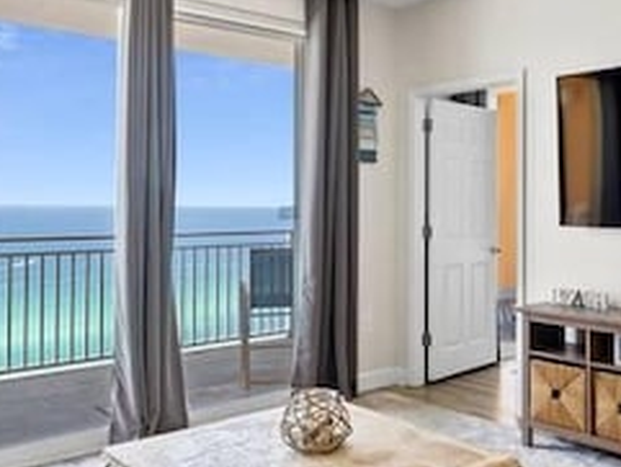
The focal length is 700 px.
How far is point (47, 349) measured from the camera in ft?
16.5

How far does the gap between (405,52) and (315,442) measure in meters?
3.29

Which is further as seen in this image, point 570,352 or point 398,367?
point 398,367

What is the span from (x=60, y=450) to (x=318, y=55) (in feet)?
8.58

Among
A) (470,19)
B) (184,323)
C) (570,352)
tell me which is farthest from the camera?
(184,323)

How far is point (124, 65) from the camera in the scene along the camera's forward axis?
3584 mm

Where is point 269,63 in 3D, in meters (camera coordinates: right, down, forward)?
(-0.26, -1.14, 4.65)

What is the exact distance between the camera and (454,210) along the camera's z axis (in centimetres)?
502

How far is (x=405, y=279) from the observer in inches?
193

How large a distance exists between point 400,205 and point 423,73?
3.06 ft

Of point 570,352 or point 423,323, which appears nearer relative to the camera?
point 570,352

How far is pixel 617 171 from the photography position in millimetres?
3543

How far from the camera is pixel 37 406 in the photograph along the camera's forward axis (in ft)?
14.5

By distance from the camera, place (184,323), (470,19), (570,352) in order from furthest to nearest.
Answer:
1. (184,323)
2. (470,19)
3. (570,352)

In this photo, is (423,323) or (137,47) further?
(423,323)

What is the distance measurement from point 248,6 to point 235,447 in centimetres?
269

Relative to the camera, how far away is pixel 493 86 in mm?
4349

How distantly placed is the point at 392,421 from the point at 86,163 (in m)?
2.28

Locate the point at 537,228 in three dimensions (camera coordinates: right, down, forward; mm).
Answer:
(1342, -36, 4057)

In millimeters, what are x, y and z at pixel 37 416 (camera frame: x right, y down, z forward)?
(-1553, 1039, 4212)

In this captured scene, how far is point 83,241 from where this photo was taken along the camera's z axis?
4.93 metres

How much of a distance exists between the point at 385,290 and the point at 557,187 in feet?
4.89

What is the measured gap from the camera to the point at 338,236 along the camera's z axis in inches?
174
